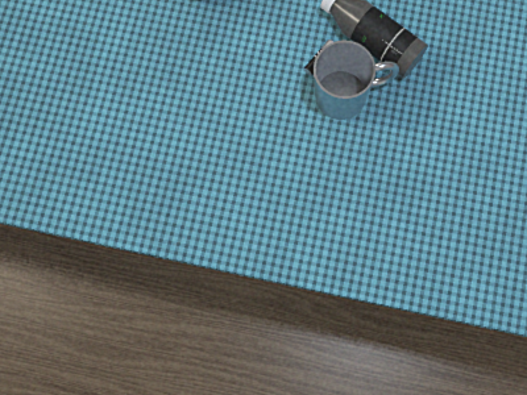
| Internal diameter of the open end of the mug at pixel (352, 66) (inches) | 2.6 in |
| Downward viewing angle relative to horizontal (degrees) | 77 degrees |
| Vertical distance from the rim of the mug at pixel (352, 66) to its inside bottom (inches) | 3.0 in |
